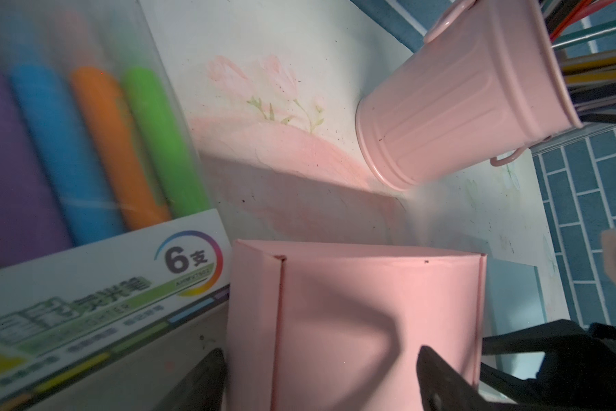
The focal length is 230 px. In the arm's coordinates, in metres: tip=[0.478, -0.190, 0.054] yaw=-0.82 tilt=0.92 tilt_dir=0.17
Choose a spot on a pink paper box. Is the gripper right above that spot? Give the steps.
Pink paper box: at (336, 311)
Where the gripper would land: (317, 358)
Offset right in the image ≈ -0.003 m
Offset up in the image ≈ 0.018 m
Image right, in the arm's axes = (cos(yaw), sin(yaw)) = (cos(-0.82), sin(-0.82)) = (0.682, -0.731)
Image up, in the arm's axes = (-sin(yaw), cos(yaw)) = (0.731, 0.682)
Move = offset right × image right + offset up × image up = -0.003 × (0.682, -0.731) + 0.018 × (0.731, 0.682) = (0.011, 0.014) m
Goal = tip + move = (0.478, -0.190) + (0.011, 0.014) = (0.489, -0.176) m
Distance to move = √(0.011² + 0.014²) = 0.018 m
Lined up (within 0.02 m)? 0.018 < 0.02, so yes
